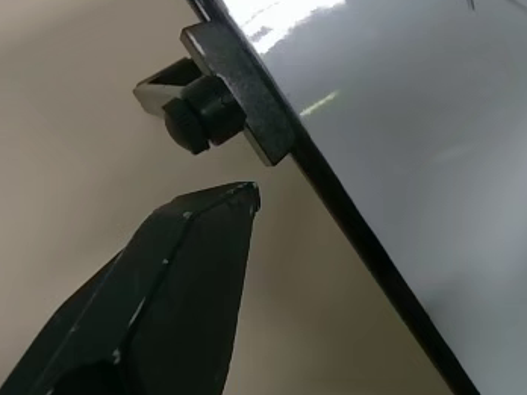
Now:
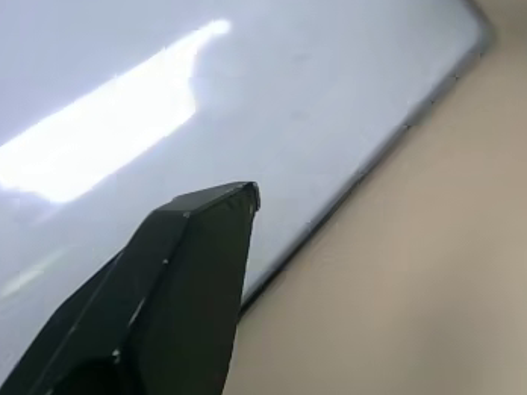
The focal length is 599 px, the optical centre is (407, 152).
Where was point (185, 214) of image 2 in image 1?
on the gripper
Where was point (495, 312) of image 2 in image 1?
out of view
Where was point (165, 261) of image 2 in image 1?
on the gripper
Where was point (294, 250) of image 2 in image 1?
out of view
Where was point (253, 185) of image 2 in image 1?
on the gripper
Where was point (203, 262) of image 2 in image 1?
on the gripper
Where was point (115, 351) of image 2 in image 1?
on the gripper
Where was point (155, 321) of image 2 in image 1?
on the gripper
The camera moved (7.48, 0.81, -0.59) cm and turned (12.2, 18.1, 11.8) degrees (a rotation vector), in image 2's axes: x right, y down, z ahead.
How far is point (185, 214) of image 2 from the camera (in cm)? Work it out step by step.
In image 1: it moves with the camera, so can't triangulate
Depth by eye ≈ 7.6 cm
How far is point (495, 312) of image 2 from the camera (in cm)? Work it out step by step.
In image 1: out of view, so can't triangulate
Depth by eye ≈ 20.1 cm
